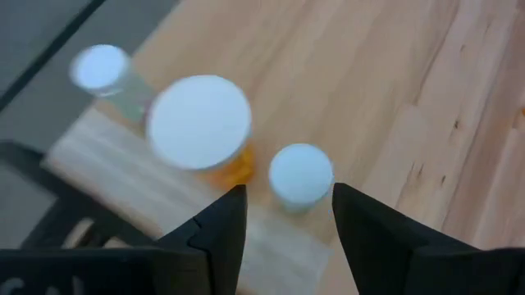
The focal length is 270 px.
If a pan meant to centre the small white-capped bottle at 102,73 went the wrong way, which edge of the view would the small white-capped bottle at 102,73 drift toward, left or right?
left
Measuring horizontal pixel position from the image's left edge, is the small white-capped bottle at 102,73 farther from that edge than the white cap at 199,120?
no
